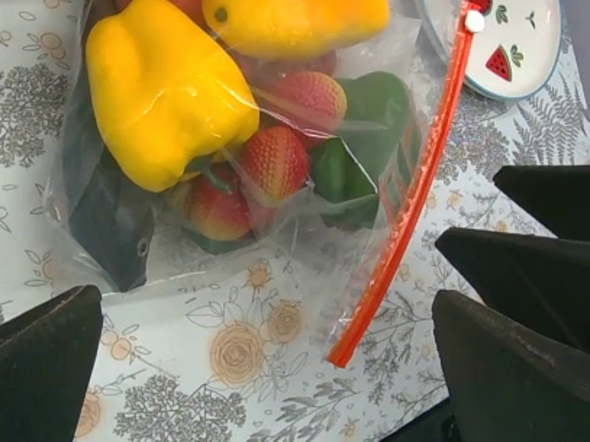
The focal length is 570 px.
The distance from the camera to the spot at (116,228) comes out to 28 cm.
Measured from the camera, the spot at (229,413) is 36 cm away.
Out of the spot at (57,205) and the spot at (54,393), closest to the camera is the spot at (54,393).
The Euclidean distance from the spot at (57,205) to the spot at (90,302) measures 15 cm.
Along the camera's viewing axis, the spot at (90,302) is 14 cm out.
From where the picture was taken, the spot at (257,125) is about 28 cm away.
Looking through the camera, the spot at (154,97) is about 25 cm away.
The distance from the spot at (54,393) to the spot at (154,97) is 16 cm.
